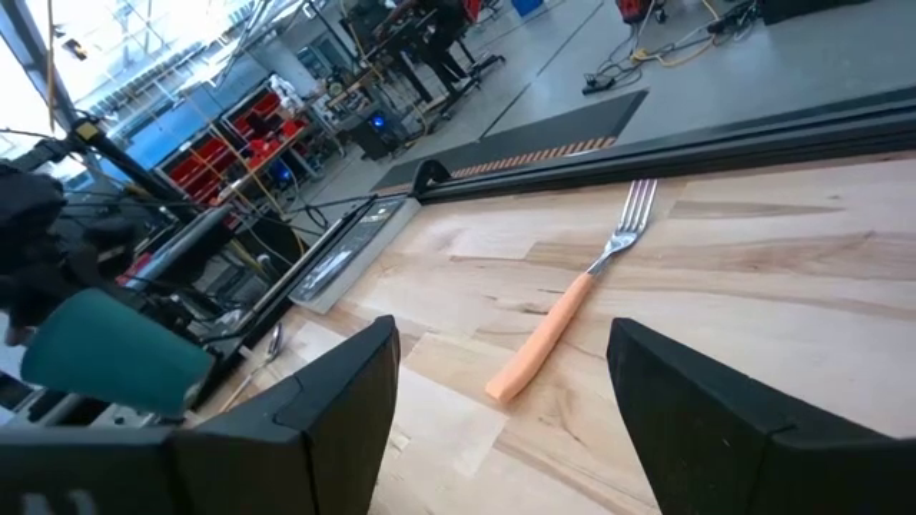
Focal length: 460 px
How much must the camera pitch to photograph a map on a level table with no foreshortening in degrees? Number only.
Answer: 64
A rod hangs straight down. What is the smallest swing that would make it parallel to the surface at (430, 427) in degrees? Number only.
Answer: 90
